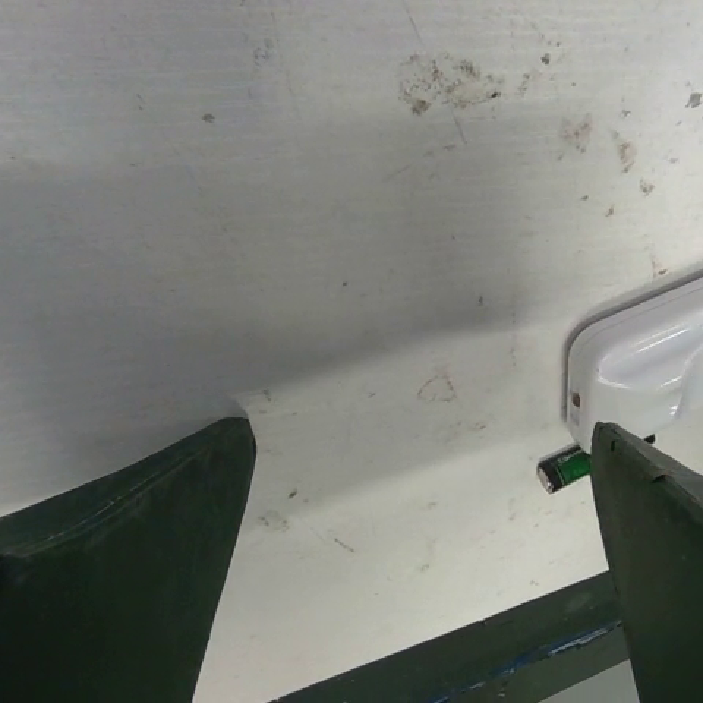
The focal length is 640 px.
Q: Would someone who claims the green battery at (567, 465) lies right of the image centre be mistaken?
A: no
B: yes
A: A
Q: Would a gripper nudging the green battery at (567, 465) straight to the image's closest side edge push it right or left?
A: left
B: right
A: B
